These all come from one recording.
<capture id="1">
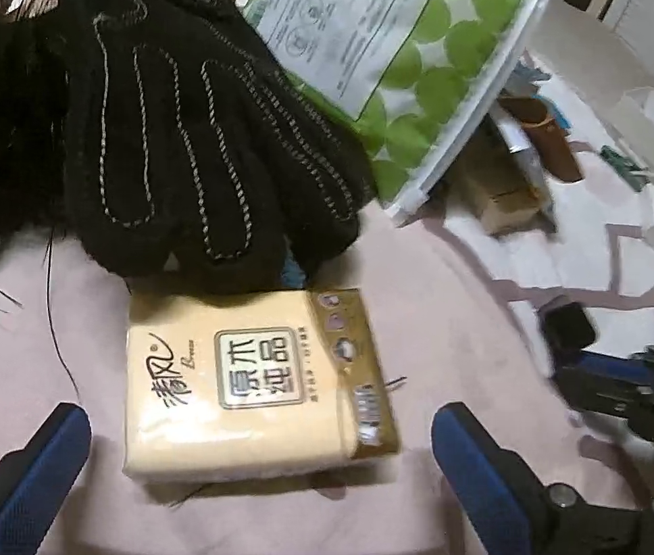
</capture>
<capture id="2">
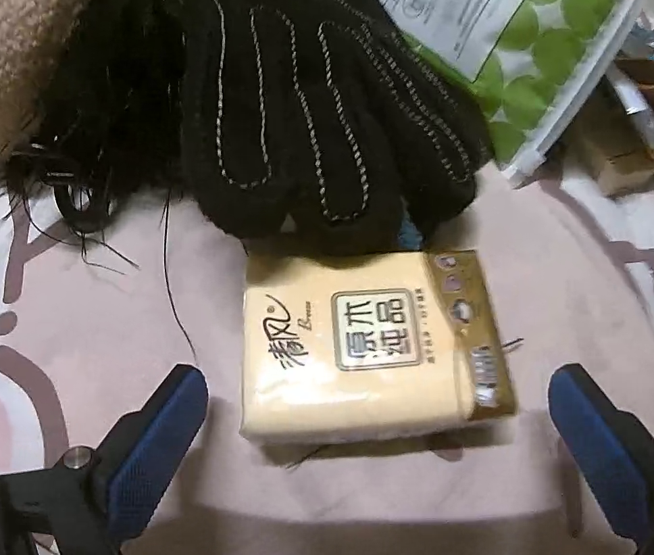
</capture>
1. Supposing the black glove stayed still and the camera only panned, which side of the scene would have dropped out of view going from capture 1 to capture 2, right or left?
right
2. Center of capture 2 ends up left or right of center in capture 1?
left
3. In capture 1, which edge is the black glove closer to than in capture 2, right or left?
left
